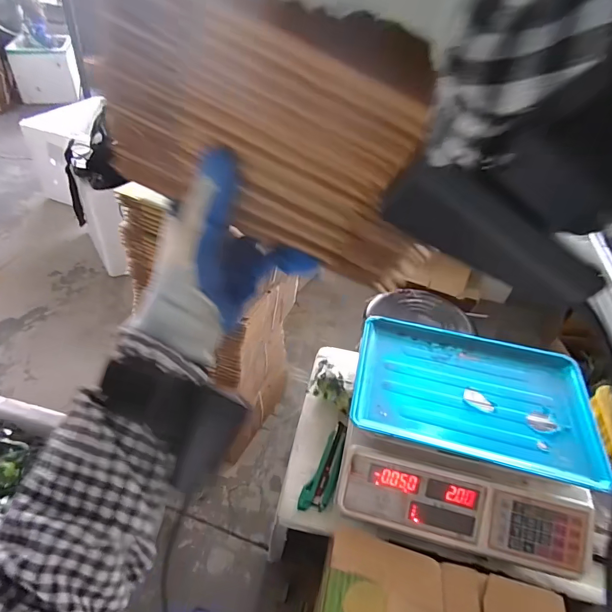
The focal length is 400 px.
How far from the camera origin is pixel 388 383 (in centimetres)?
63.1

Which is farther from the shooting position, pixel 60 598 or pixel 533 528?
pixel 533 528

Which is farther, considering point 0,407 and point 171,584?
point 171,584

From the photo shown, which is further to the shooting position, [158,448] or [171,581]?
[171,581]

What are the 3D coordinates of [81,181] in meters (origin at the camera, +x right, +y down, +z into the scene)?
(-0.754, -0.410, 1.323)

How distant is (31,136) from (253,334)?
157.8 centimetres

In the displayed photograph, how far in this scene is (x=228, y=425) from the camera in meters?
0.255

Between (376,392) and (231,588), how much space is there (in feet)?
1.630

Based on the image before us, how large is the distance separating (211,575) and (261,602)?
0.362 ft

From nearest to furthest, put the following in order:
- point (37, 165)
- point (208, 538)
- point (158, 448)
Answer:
1. point (158, 448)
2. point (208, 538)
3. point (37, 165)

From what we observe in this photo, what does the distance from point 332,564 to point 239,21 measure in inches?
20.85

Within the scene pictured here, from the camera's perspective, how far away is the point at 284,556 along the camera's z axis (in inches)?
29.81

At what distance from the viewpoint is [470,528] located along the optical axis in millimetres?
533

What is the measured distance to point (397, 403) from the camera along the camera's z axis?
23.93 inches

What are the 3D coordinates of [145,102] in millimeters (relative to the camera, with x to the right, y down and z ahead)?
(-94, -117, 238)

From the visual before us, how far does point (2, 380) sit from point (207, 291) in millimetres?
1117

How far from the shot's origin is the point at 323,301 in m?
1.393

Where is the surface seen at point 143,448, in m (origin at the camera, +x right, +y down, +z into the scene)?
(-0.103, 0.091, 0.236)

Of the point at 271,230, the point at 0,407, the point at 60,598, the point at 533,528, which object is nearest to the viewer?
the point at 60,598

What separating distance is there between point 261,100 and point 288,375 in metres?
0.905

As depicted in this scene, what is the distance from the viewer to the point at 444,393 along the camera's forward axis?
2.090 ft

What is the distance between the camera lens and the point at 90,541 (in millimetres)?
197

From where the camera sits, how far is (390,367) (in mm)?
656
